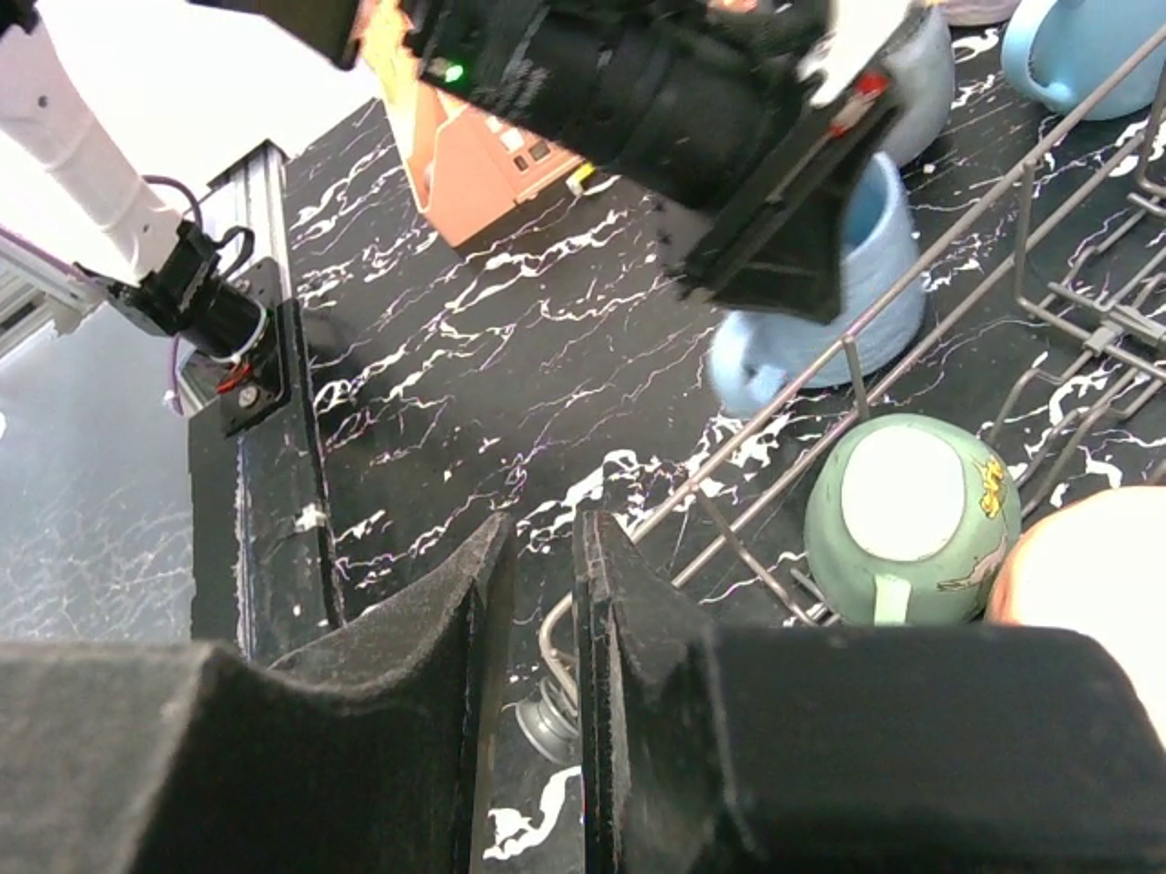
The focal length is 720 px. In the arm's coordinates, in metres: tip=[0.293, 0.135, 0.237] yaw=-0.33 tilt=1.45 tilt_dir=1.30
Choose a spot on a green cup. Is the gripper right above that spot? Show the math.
Green cup: pixel (913, 514)
Spot straight below the gripper: (769, 714)
Gap right in the picture ≈ 0.076 m
Gap up in the picture ≈ 0.047 m
Picture right, in the arm's axes = (cos(yaw), sin(yaw)) = (cos(-0.33), sin(-0.33)) = (0.946, -0.324)
Picture up, in the arm's axes = (-sin(yaw), cos(yaw)) = (0.324, 0.946)
Move = gap right · picture right + gap up · picture up = 0.076 · (0.946, -0.324) + 0.047 · (0.324, 0.946) = (0.087, 0.020) m
Goal = tip + move = (0.293, 0.135) + (0.087, 0.020) = (0.380, 0.155) m
Length of the move = √(0.087² + 0.020²) = 0.089 m
Lined up (within 0.02 m)? 0.089 ≥ 0.02, so no
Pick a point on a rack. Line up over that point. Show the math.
Rack: pixel (1115, 328)
Spot straight below the gripper: (769, 714)
Gap right in the picture ≈ 0.183 m
Gap up in the picture ≈ 0.144 m
Picture right, in the arm's axes = (cos(yaw), sin(yaw)) = (cos(-0.33), sin(-0.33)) = (0.946, -0.324)
Picture up, in the arm's axes = (-sin(yaw), cos(yaw)) = (0.324, 0.946)
Move = gap right · picture right + gap up · picture up = 0.183 · (0.946, -0.324) + 0.144 · (0.324, 0.946) = (0.220, 0.077) m
Goal = tip + move = (0.293, 0.135) + (0.220, 0.077) = (0.513, 0.212) m
Length of the move = √(0.220² + 0.077²) = 0.233 m
Lined up to begin with (within 0.02 m)? 0.233 ≥ 0.02, so no
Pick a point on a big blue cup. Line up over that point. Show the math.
Big blue cup: pixel (758, 350)
Spot straight below the gripper: (769, 714)
Gap right in the picture ≈ 0.031 m
Gap up in the picture ≈ 0.146 m
Picture right, in the arm's axes = (cos(yaw), sin(yaw)) = (cos(-0.33), sin(-0.33)) = (0.946, -0.324)
Picture up, in the arm's axes = (-sin(yaw), cos(yaw)) = (0.324, 0.946)
Move = gap right · picture right + gap up · picture up = 0.031 · (0.946, -0.324) + 0.146 · (0.324, 0.946) = (0.077, 0.128) m
Goal = tip + move = (0.293, 0.135) + (0.077, 0.128) = (0.370, 0.263) m
Length of the move = √(0.077² + 0.128²) = 0.149 m
Lined up to begin with (within 0.02 m)? 0.149 ≥ 0.02, so no
